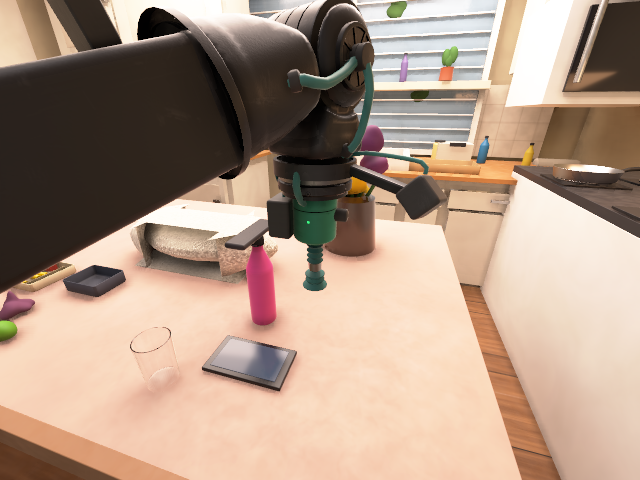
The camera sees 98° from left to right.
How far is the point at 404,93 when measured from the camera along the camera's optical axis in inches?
101.28

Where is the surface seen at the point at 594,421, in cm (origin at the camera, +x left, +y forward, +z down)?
(-92.6, 93.1, 61.2)

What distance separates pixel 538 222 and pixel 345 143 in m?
1.677

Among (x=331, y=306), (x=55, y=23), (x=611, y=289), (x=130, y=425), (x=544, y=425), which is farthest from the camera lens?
(x=55, y=23)

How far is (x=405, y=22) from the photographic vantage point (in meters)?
2.364

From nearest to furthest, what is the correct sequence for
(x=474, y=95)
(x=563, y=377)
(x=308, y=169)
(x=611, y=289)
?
(x=308, y=169)
(x=611, y=289)
(x=563, y=377)
(x=474, y=95)

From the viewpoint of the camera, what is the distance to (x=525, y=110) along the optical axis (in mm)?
2407

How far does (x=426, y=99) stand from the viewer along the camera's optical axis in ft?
8.264

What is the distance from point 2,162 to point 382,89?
2819 mm

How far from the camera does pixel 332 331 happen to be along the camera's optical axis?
699 millimetres

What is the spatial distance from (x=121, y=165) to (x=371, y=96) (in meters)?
0.152

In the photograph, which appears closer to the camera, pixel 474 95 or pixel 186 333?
pixel 186 333

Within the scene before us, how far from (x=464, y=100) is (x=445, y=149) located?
2.040 feet

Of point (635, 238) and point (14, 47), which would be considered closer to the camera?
point (635, 238)

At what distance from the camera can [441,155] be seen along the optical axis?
2.269 metres

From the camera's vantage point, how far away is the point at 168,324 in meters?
0.718

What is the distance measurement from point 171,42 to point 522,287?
187.8cm

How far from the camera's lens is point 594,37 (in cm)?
134.7

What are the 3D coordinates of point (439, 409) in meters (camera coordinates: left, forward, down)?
(-0.224, 0.517, 0.317)

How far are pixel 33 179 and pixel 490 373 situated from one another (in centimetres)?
187.1

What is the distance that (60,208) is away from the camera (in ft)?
0.322

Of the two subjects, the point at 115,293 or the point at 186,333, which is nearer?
the point at 186,333

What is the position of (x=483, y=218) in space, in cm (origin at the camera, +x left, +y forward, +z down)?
(-115.5, 195.1, -15.2)
